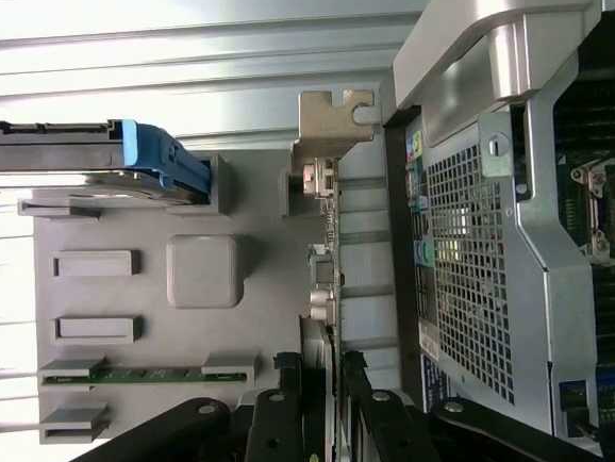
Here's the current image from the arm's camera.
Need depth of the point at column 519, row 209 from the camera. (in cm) About 15.9 cm from the camera.
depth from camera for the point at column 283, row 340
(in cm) The point at column 283, row 340 sits about 30.4 cm away.
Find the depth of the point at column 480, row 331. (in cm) I'd say 19.8 cm.
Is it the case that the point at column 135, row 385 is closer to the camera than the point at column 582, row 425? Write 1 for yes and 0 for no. 0
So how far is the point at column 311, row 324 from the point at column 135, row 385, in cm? They're about 18.2 cm apart.
